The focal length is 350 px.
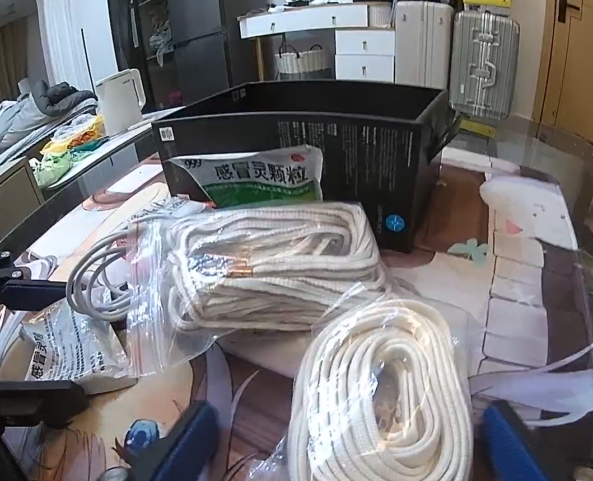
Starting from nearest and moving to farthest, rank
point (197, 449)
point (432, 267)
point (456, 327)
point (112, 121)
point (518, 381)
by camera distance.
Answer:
1. point (197, 449)
2. point (518, 381)
3. point (456, 327)
4. point (432, 267)
5. point (112, 121)

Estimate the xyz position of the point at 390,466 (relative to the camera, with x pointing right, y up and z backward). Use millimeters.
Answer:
(25, -62, -78)

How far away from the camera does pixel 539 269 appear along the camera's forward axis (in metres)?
0.162

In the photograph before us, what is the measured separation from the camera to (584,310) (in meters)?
0.132

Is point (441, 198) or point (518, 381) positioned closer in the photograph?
point (518, 381)

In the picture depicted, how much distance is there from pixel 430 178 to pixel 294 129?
9.4cm

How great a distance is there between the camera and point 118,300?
0.160m

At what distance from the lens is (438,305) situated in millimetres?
149

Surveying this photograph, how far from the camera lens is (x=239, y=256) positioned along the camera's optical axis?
139 millimetres

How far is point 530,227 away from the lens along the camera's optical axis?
0.647 feet

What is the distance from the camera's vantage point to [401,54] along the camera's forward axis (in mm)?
1639

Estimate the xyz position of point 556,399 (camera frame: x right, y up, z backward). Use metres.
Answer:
(0.104, -0.060, -0.098)

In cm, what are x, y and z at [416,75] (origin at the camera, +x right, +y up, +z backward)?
(60.8, 94.7, -166.8)

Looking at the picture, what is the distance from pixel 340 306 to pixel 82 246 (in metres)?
0.227

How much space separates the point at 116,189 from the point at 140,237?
215mm

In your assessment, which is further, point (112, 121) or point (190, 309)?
point (112, 121)

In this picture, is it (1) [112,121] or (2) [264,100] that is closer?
(2) [264,100]

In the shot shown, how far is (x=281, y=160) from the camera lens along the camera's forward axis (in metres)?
0.157

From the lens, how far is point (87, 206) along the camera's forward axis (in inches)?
12.33

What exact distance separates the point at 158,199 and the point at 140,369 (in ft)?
0.654

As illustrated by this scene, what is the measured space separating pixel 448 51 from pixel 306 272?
1.903 m

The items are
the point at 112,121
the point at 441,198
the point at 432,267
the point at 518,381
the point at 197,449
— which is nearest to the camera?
the point at 197,449

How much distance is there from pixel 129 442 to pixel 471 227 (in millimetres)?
221
